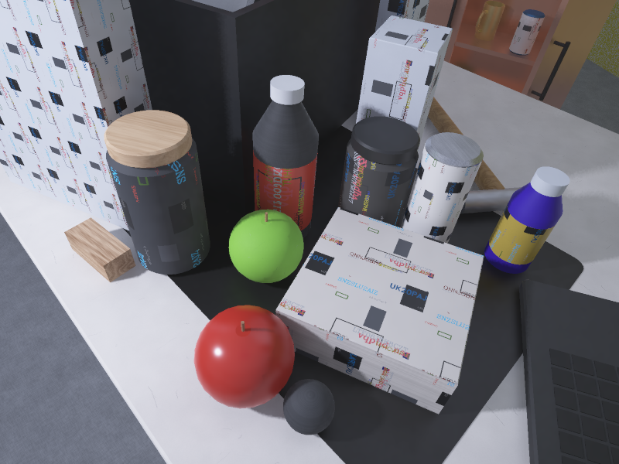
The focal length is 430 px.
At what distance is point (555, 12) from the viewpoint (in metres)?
1.446

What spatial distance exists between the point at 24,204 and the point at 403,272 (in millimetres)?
431

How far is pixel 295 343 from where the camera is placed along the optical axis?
0.376m

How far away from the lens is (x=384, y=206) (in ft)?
1.422

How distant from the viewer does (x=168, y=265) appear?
0.422m

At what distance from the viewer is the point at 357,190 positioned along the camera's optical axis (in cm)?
42.9

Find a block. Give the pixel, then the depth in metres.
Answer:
(100, 249), 0.425 metres

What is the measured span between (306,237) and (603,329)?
304 millimetres

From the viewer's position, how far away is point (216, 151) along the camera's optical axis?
1.521 feet

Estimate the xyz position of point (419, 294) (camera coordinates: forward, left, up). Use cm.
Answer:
(37.4, -9.5, -5.4)

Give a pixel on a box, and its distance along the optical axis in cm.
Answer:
(384, 307), 36.2 cm

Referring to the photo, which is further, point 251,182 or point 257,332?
point 251,182

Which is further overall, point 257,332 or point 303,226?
point 303,226

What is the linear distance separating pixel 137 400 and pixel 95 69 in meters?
0.267

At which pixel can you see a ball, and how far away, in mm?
(309, 407), 314 mm

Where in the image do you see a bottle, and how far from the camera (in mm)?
[527, 221], 422 mm

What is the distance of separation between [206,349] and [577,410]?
30.1cm

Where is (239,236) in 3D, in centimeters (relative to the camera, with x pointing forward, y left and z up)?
(40.3, 6.5, -0.4)

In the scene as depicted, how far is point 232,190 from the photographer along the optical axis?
1.609 ft

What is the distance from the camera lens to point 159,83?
17.55 inches
